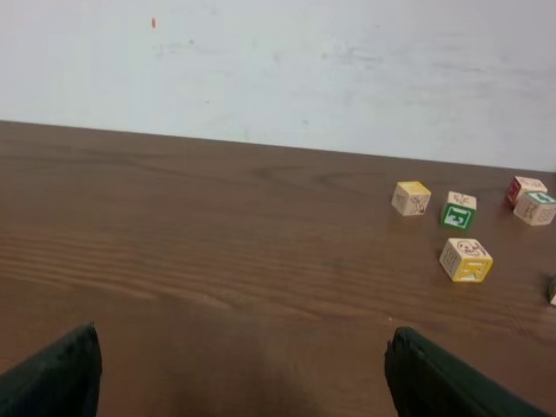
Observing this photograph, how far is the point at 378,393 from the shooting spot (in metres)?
0.269

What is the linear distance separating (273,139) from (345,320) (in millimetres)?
355

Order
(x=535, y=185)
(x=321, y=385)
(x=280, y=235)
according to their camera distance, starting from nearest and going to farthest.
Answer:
(x=321, y=385)
(x=280, y=235)
(x=535, y=185)

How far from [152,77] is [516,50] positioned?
1.645ft

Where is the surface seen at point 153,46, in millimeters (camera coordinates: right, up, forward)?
(-178, 231, 538)

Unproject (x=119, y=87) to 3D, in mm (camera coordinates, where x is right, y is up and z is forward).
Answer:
(-242, 185, 569)

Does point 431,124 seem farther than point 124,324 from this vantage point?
Yes

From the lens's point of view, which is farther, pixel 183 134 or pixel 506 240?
pixel 183 134

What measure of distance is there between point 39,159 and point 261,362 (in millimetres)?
425

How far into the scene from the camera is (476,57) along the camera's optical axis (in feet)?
1.770

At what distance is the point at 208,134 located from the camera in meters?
0.607

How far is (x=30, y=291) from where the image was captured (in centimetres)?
30.6

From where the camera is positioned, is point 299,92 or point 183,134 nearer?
point 299,92

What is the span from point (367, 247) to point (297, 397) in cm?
19.1

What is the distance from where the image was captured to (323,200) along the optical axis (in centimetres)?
48.3

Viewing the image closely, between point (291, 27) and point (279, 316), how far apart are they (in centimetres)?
39.1

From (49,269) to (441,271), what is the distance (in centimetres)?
37.0

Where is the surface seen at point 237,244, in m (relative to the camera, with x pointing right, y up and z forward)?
(-0.043, -0.036, 0.392)

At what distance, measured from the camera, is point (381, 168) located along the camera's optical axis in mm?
582

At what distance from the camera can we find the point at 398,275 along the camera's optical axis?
379mm

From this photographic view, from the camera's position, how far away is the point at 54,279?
1.049ft

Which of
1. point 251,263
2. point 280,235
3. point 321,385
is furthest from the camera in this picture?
point 280,235

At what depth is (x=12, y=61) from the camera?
0.552m
